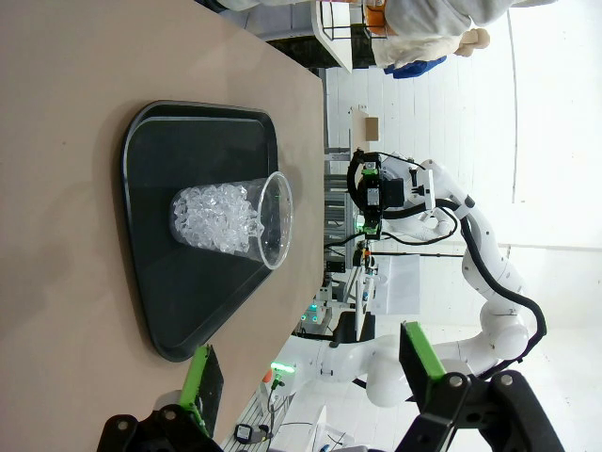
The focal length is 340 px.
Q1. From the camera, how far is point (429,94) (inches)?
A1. 122.8

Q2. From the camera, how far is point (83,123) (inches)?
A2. 8.1

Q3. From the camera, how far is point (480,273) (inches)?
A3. 25.7

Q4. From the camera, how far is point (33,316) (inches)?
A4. 7.0

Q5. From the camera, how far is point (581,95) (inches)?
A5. 95.0

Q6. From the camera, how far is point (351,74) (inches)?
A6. 131.1

